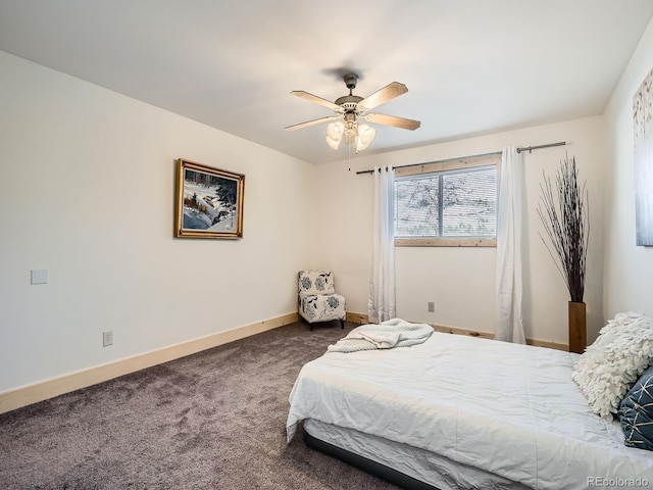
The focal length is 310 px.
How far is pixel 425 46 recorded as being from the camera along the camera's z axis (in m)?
2.14

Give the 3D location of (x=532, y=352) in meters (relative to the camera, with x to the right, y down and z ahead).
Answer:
(1.45, 0.76, 2.18)

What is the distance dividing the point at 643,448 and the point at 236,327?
3.65 metres

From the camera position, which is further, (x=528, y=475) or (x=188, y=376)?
(x=188, y=376)

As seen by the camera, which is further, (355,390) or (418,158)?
(418,158)

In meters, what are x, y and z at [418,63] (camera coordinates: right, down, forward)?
(0.70, -1.37, 2.35)

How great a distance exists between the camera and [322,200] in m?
5.23

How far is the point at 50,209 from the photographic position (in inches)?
96.4

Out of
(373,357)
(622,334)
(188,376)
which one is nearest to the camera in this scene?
(622,334)

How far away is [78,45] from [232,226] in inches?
84.1

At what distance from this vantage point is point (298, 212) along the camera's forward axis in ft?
16.3

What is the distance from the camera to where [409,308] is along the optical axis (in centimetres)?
434

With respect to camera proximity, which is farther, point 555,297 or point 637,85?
point 555,297

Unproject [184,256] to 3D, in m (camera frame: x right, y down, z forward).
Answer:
(-1.56, 0.13, 3.40)

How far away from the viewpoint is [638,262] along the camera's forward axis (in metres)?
2.19

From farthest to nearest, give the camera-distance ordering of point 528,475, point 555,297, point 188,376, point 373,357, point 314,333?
point 314,333 > point 555,297 > point 188,376 > point 373,357 > point 528,475

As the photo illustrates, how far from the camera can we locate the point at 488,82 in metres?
2.60

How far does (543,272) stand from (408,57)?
2.82 m

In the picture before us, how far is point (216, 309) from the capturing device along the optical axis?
3.73 metres

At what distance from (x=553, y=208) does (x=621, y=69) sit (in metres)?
1.45

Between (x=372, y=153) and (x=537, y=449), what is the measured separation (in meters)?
4.08

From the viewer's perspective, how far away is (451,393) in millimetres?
1584

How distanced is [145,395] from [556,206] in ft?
14.6
